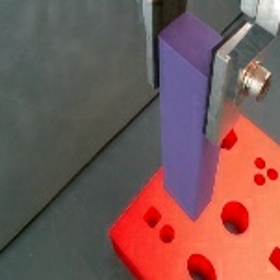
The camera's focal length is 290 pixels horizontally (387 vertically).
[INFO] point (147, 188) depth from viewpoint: 38 centimeters
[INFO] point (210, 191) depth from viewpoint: 20 centimeters
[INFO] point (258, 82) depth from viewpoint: 11 centimeters
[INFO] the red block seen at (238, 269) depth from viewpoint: 32 centimeters
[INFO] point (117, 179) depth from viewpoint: 45 centimeters
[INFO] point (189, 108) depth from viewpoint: 15 centimeters
